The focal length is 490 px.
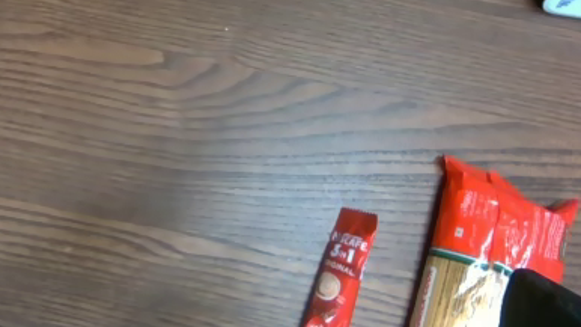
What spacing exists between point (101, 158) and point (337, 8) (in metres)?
0.21

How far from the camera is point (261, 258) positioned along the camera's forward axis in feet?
1.09

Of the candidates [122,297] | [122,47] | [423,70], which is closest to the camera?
[122,297]

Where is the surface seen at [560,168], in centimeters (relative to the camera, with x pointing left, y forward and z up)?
(-19.5, 37.7, -0.2)

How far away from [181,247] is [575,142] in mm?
296

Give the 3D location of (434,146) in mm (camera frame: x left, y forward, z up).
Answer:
(-102, 364, 13)

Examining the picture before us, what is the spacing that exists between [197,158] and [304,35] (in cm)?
12.1

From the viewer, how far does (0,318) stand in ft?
0.99

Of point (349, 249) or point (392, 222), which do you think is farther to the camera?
point (392, 222)

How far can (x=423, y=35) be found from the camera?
0.38 meters

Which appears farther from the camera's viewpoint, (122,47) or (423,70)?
(423,70)

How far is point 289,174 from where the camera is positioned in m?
0.34

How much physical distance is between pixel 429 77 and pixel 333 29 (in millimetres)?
80

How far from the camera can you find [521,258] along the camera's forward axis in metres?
0.32

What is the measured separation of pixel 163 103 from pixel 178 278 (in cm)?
12.0

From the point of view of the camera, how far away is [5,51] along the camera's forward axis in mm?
324

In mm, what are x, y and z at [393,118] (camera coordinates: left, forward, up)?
(-74, 363, 33)

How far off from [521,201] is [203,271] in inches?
8.43

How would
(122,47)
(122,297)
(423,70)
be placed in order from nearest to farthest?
(122,297) < (122,47) < (423,70)

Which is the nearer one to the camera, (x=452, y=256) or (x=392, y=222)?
(x=452, y=256)

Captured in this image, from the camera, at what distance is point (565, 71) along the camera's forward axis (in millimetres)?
390

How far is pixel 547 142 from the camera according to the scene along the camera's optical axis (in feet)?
1.24

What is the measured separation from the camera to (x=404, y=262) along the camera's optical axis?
0.35m
